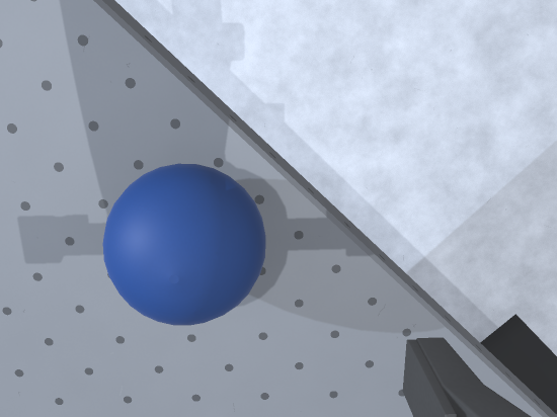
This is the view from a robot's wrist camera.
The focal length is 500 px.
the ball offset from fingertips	0.007 m to the left / 0.010 m up / 0.048 m forward.
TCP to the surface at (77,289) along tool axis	0.103 m.
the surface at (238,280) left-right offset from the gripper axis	0.009 m to the right.
